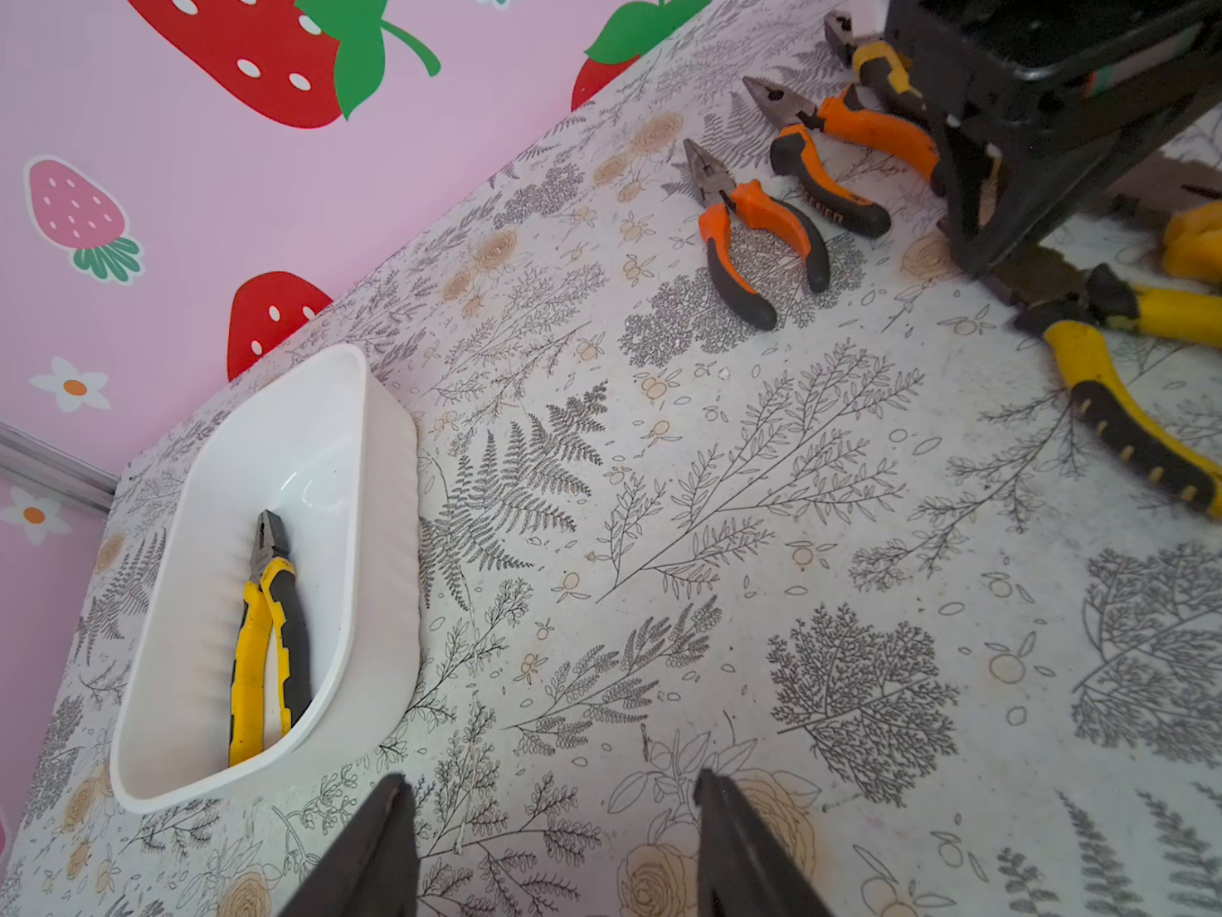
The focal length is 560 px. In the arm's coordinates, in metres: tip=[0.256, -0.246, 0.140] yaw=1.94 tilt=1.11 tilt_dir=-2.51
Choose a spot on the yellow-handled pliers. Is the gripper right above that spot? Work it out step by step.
Yellow-handled pliers: at (1076, 353)
Spot straight below the gripper: (740, 828)
Error right in the picture ≈ 0.143 m
Error up in the picture ≈ 0.132 m
Picture right, in the arm's axes = (cos(yaw), sin(yaw)) = (cos(1.94), sin(1.94)) = (-0.361, 0.933)
Picture up, in the arm's axes = (-sin(yaw), cos(yaw)) = (-0.933, -0.361)
Move = error right · picture right + error up · picture up = 0.143 · (-0.361, 0.933) + 0.132 · (-0.933, -0.361) = (-0.175, 0.086) m
New position = tip + move = (0.256, -0.246) + (-0.175, 0.086) = (0.081, -0.160) m
Distance to move = √((-0.175)² + 0.086²) = 0.195 m
Lined up (within 0.02 m)? 0.195 ≥ 0.02, so no
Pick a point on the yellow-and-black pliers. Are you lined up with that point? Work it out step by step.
Yellow-and-black pliers: at (253, 660)
Spot straight below the gripper: (740, 828)
Error right in the picture ≈ -0.274 m
Error up in the picture ≈ 0.088 m
Picture right, in the arm's axes = (cos(yaw), sin(yaw)) = (cos(1.94), sin(1.94)) = (-0.361, 0.933)
Picture up, in the arm's axes = (-sin(yaw), cos(yaw)) = (-0.933, -0.361)
Move = error right · picture right + error up · picture up = -0.274 · (-0.361, 0.933) + 0.088 · (-0.933, -0.361) = (0.017, -0.287) m
New position = tip + move = (0.256, -0.246) + (0.017, -0.287) = (0.273, -0.533) m
Distance to move = √(0.017² + (-0.287)²) = 0.288 m
Lined up (within 0.02 m)? 0.288 ≥ 0.02, so no
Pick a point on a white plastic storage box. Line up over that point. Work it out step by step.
White plastic storage box: at (387, 582)
Spot straight below the gripper: (740, 828)
Error right in the picture ≈ -0.150 m
Error up in the picture ≈ 0.100 m
Picture right, in the arm's axes = (cos(yaw), sin(yaw)) = (cos(1.94), sin(1.94)) = (-0.361, 0.933)
Picture up, in the arm's axes = (-sin(yaw), cos(yaw)) = (-0.933, -0.361)
Move = error right · picture right + error up · picture up = -0.150 · (-0.361, 0.933) + 0.100 · (-0.933, -0.361) = (-0.039, -0.176) m
New position = tip + move = (0.256, -0.246) + (-0.039, -0.176) = (0.217, -0.422) m
Distance to move = √((-0.039)² + (-0.176)²) = 0.180 m
Lined up already (within 0.02 m)? 0.180 ≥ 0.02, so no
